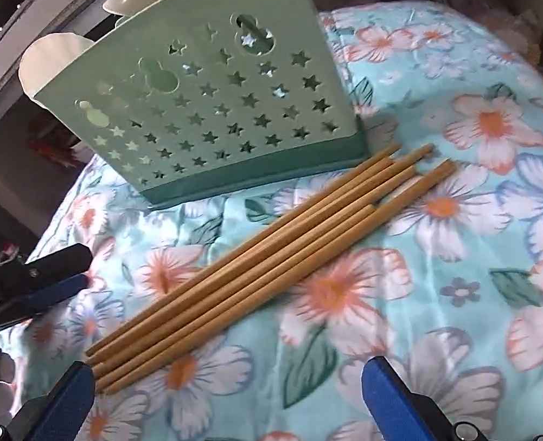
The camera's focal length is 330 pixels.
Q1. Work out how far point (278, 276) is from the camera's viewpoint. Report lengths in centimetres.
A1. 16.5 centimetres

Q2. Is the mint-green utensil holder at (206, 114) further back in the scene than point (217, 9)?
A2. yep

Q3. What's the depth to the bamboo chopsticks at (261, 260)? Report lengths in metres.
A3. 0.175 metres

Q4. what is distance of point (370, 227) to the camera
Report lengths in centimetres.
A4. 16.4 centimetres

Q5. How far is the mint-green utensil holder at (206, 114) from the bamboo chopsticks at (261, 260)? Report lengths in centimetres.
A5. 9.4 centimetres

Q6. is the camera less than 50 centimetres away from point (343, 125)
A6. yep

